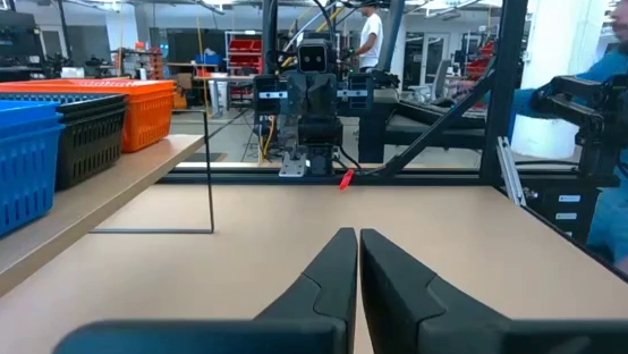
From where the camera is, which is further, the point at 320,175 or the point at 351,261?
the point at 320,175

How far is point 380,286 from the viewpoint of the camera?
3.14 inches

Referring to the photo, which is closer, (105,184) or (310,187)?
(105,184)

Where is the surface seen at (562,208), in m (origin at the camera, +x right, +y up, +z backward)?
(0.544, -0.068, -0.779)

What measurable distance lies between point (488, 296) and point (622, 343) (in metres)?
0.408

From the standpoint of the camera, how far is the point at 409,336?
0.202 ft

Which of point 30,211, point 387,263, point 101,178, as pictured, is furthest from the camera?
point 101,178

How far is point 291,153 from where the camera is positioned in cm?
73.9

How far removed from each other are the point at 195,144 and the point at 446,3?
14.144 feet

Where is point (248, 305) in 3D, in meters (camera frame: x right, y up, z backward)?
(-0.066, -0.131, -0.373)

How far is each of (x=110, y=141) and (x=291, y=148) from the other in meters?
0.405

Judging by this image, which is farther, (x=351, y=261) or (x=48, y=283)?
(x=48, y=283)

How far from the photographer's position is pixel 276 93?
62.4cm

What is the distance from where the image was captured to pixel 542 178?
75.2 centimetres

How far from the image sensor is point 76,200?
28.3cm

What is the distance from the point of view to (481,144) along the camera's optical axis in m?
0.810

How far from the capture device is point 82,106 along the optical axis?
31.0 cm

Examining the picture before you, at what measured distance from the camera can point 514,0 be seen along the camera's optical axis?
0.682m

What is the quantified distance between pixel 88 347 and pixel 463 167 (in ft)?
2.698

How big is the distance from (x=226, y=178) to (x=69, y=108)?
0.442 meters

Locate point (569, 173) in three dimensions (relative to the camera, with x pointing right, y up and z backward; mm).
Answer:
(560, 9, -780)

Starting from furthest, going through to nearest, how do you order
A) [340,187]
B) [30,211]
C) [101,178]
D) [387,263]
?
[340,187] > [101,178] > [30,211] > [387,263]

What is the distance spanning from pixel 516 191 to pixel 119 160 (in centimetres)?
65.7
